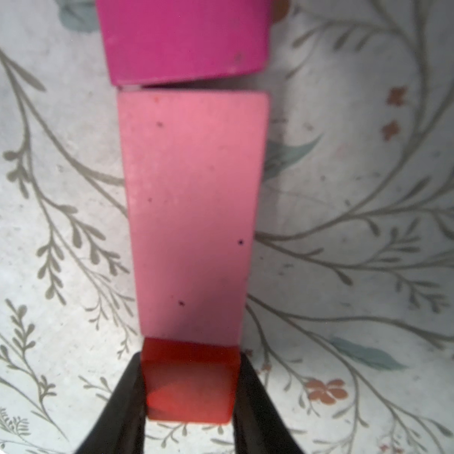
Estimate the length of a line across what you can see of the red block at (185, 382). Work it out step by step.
True span ≈ 2.9 cm
Endpoints: (143, 378), (235, 388)
Span in the image = √((235 − 143)² + (388 − 378)²) = 93 px
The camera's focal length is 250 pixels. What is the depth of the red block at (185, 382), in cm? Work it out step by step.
Depth = focal length × true span / span in the image = 250 × 2.9 / 93 = 7.8 cm
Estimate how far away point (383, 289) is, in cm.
7.4
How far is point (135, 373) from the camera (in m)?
0.081
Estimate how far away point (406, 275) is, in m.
0.072
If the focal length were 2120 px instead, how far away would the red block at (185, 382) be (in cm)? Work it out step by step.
Depth = focal length × true span / span in the image = 2120 × 2.9 / 93 = 66.1 cm
